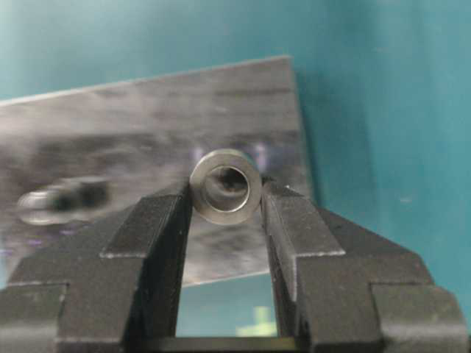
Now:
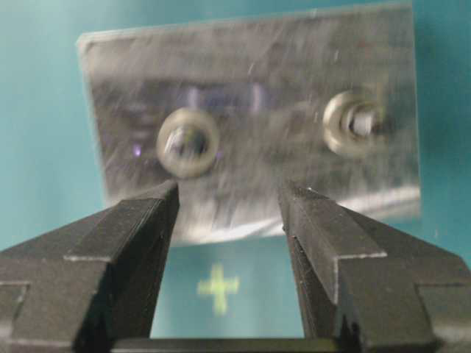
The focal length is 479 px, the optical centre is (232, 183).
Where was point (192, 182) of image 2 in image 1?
hidden
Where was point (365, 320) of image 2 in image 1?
on the gripper
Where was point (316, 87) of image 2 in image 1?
[201, 139]
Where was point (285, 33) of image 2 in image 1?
[167, 90]
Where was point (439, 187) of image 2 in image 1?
hidden
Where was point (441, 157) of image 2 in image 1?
[343, 200]
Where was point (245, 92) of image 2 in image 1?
[132, 148]
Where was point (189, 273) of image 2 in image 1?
hidden
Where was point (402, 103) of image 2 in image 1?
[287, 150]
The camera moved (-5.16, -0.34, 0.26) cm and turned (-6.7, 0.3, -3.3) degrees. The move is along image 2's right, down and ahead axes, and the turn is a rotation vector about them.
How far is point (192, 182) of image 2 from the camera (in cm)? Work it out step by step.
Match in image 1: hidden, so can't triangulate
Estimated depth ≈ 22.3 cm
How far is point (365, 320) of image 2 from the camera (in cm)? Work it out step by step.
Match in image 1: it moves with the camera, so can't triangulate
Estimated depth ≈ 7.3 cm
